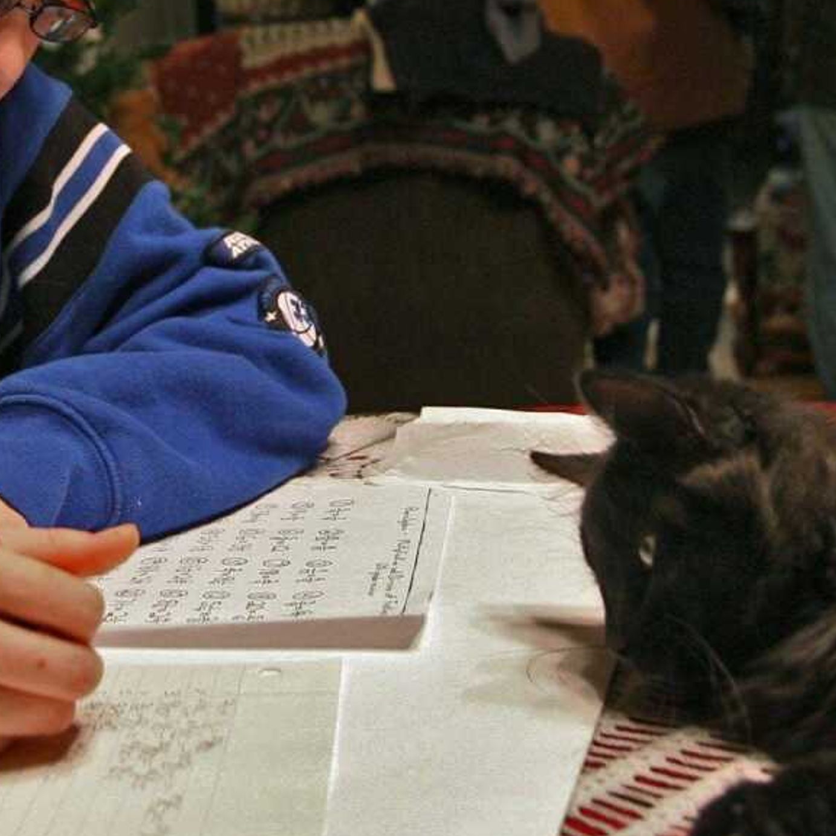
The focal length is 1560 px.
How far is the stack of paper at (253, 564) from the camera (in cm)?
83.3
